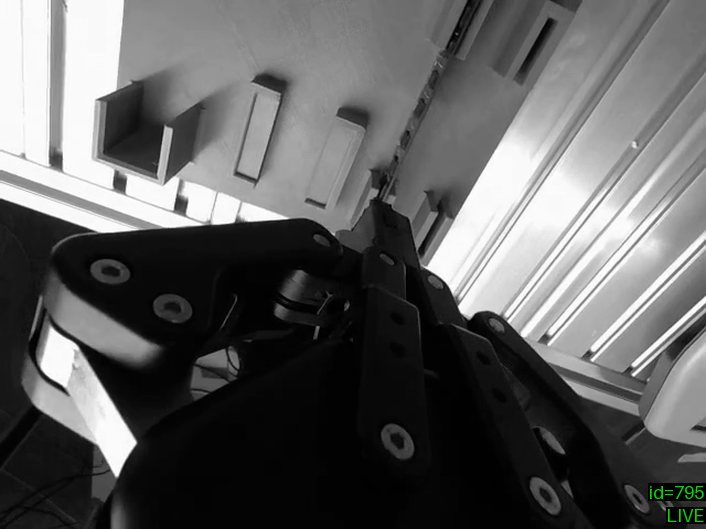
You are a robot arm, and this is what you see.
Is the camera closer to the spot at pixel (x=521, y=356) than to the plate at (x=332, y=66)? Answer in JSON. {"result": true}
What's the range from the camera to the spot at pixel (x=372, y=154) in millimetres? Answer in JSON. {"result_mm": 251}
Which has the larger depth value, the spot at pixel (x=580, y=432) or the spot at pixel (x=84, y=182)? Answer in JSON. {"result": "spot at pixel (x=84, y=182)"}
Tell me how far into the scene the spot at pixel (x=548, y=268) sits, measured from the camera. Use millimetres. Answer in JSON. {"result_mm": 295}
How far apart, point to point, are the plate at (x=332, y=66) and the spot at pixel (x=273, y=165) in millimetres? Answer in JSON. {"result_mm": 66}
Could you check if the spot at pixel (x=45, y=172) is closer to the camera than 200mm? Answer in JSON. {"result": false}
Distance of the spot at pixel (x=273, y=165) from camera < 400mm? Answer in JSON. {"result": true}
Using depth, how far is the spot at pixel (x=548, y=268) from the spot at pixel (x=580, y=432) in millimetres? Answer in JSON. {"result_mm": 217}
